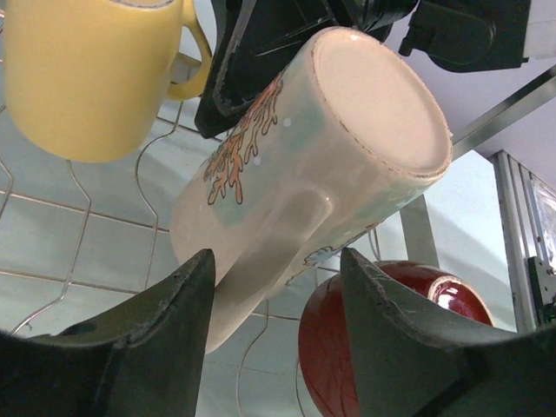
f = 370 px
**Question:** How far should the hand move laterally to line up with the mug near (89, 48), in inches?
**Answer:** Left: 3.2 in

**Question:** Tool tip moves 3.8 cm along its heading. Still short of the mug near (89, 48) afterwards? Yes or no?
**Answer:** Yes

